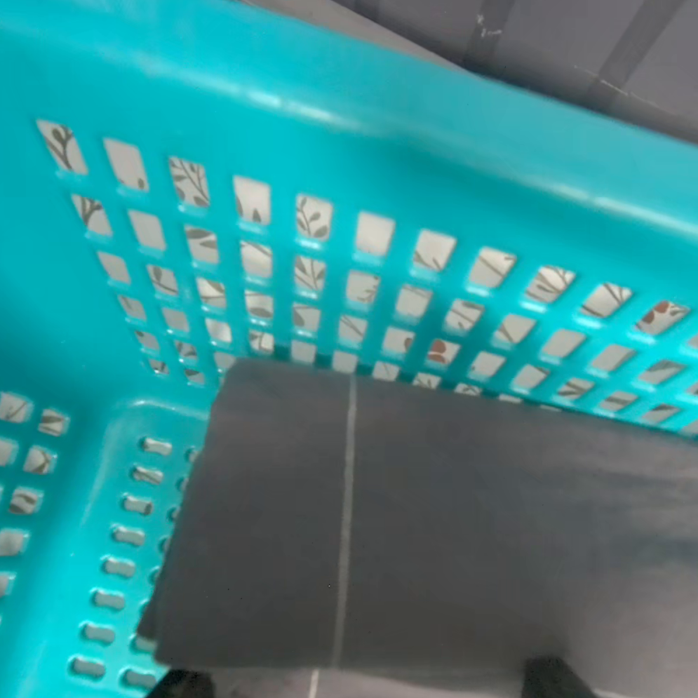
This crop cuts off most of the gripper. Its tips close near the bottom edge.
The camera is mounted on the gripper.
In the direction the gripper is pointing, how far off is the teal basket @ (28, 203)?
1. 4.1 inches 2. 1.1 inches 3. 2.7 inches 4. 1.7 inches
2
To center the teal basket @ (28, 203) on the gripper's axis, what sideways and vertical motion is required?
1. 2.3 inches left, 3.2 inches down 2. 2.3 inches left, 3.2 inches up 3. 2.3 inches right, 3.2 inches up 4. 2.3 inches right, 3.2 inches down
2
